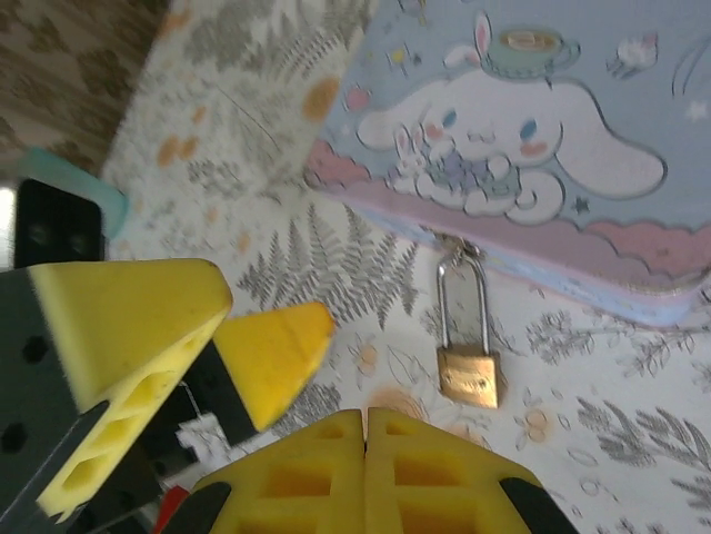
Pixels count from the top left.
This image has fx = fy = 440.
farthest of the point at (320, 105) and the point at (431, 414):
point at (320, 105)
the point at (632, 208) camera depth (cm):
13.3
the point at (651, 78) distance from lens (cm):
14.0
the point at (283, 83) distance from lens (cm):
38.4
more distant of the point at (308, 472) / the point at (602, 318):
point at (602, 318)
measured distance the point at (308, 472) to the point at (651, 78) (cm):
15.6
